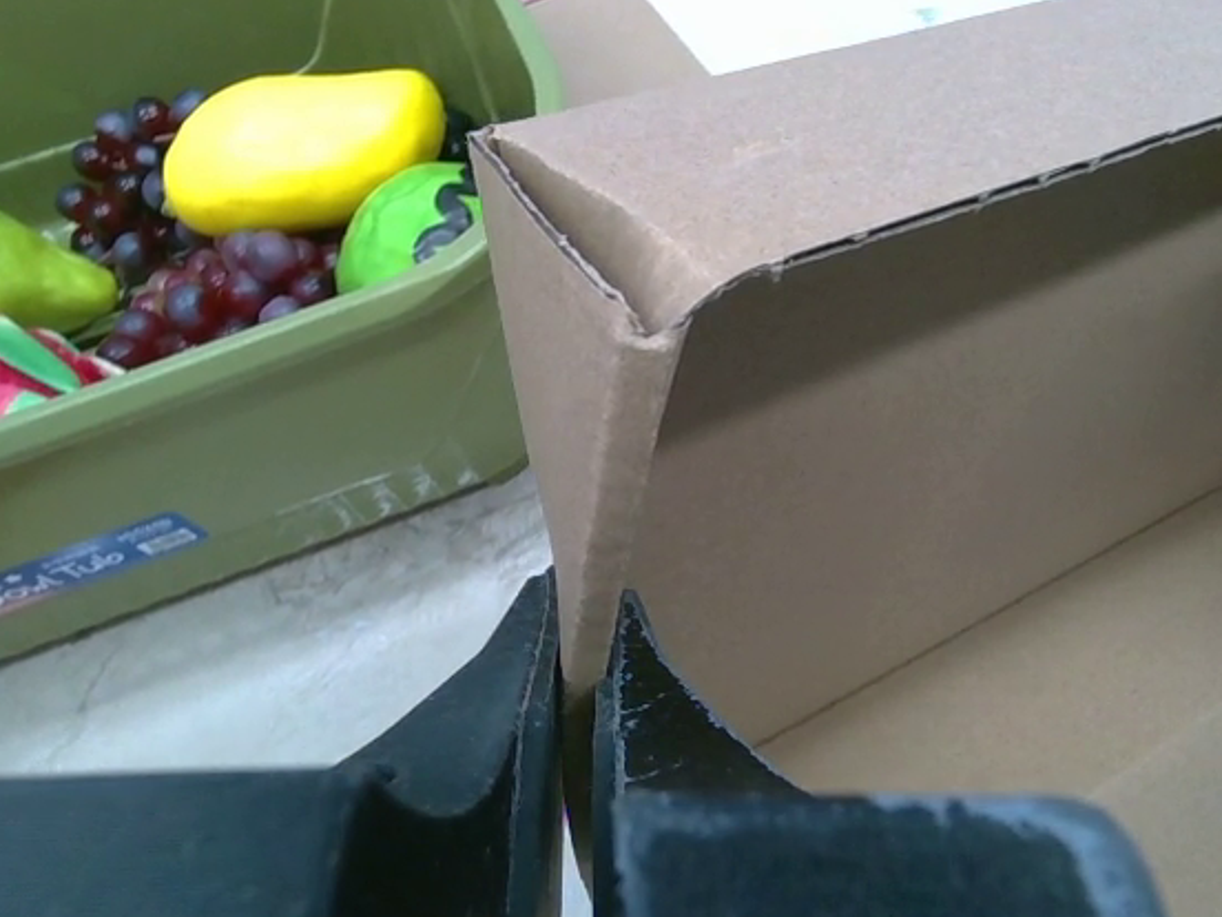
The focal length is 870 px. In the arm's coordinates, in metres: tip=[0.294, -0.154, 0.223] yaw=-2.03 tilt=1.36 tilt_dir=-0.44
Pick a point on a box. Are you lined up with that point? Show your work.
Box: at (922, 342)
Going straight down, the gripper lands at: (591, 603)
Offset right in the picture ≈ 0.071 m
Offset up in the picture ≈ 0.067 m
Picture right, in the arm's axes = (cos(yaw), sin(yaw)) = (cos(-2.03), sin(-2.03)) = (-0.443, -0.896)
Picture up, in the arm's axes = (-sin(yaw), cos(yaw)) = (0.896, -0.443)
Move = offset right * picture right + offset up * picture up = 0.071 * (-0.443, -0.896) + 0.067 * (0.896, -0.443) = (0.029, -0.093) m
New position = tip + move = (0.294, -0.154) + (0.029, -0.093) = (0.323, -0.247) m
Length of the move = sqrt(0.029^2 + (-0.093)^2) = 0.097 m
Lined up (within 0.02 m)? 0.097 >= 0.02, so no
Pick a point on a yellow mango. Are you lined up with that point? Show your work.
Yellow mango: at (286, 153)
Going straight down, the gripper lands at: (591, 603)
Offset right in the picture ≈ -0.138 m
Offset up in the picture ≈ 0.222 m
Picture right, in the arm's axes = (cos(yaw), sin(yaw)) = (cos(-2.03), sin(-2.03)) = (-0.443, -0.896)
Picture up, in the arm's axes = (-sin(yaw), cos(yaw)) = (0.896, -0.443)
Move = offset right * picture right + offset up * picture up = -0.138 * (-0.443, -0.896) + 0.222 * (0.896, -0.443) = (0.260, 0.025) m
New position = tip + move = (0.294, -0.154) + (0.260, 0.025) = (0.554, -0.129) m
Length of the move = sqrt(0.260^2 + 0.025^2) = 0.261 m
Lined up (within 0.02 m)? 0.261 >= 0.02, so no
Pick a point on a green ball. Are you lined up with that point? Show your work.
Green ball: at (426, 204)
Going straight down, the gripper lands at: (591, 603)
Offset right in the picture ≈ -0.070 m
Offset up in the picture ≈ 0.171 m
Picture right, in the arm's axes = (cos(yaw), sin(yaw)) = (cos(-2.03), sin(-2.03)) = (-0.443, -0.896)
Picture up, in the arm's axes = (-sin(yaw), cos(yaw)) = (0.896, -0.443)
Move = offset right * picture right + offset up * picture up = -0.070 * (-0.443, -0.896) + 0.171 * (0.896, -0.443) = (0.184, -0.013) m
New position = tip + move = (0.294, -0.154) + (0.184, -0.013) = (0.478, -0.167) m
Length of the move = sqrt(0.184^2 + (-0.013)^2) = 0.184 m
Lined up (within 0.02 m)? 0.184 >= 0.02, so no
